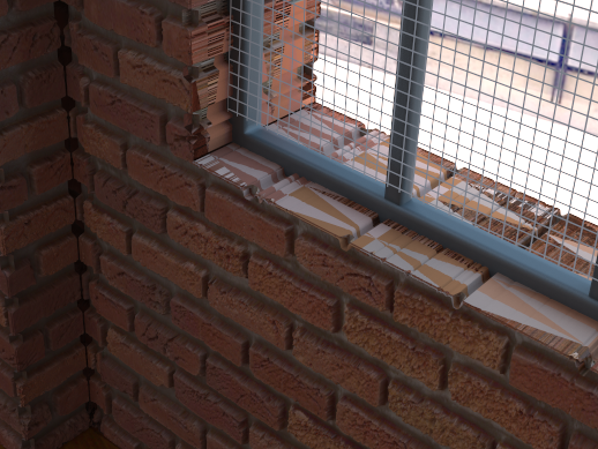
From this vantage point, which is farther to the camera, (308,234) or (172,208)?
(172,208)

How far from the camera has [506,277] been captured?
49.1 inches

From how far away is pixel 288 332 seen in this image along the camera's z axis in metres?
1.47

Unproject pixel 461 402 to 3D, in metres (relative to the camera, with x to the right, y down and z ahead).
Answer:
(0.20, 0.22, 1.29)

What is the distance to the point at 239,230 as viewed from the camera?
144 cm

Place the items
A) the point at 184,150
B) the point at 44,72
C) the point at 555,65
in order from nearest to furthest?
the point at 184,150 → the point at 44,72 → the point at 555,65

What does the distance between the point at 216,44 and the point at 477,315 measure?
1.69 feet

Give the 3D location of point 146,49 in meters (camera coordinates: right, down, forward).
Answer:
(-0.22, -0.25, 1.44)

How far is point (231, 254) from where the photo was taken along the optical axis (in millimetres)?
1485

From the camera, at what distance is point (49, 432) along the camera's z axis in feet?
6.33

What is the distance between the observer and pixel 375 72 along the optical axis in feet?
17.8

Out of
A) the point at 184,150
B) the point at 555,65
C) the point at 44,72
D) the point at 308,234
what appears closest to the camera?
the point at 308,234

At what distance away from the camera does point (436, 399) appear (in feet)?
4.35

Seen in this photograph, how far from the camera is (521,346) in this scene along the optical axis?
119cm

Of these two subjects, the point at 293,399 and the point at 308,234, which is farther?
the point at 293,399

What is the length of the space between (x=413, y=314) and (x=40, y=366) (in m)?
0.82

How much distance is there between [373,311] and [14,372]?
0.75 m

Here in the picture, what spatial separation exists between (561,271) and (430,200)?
24 cm

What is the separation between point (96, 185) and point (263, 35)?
1.28 ft

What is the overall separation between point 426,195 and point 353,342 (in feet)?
0.73

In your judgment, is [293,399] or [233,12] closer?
[233,12]

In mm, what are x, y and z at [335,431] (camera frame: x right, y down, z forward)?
(54, 297, 1504)

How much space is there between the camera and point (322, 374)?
1.45m
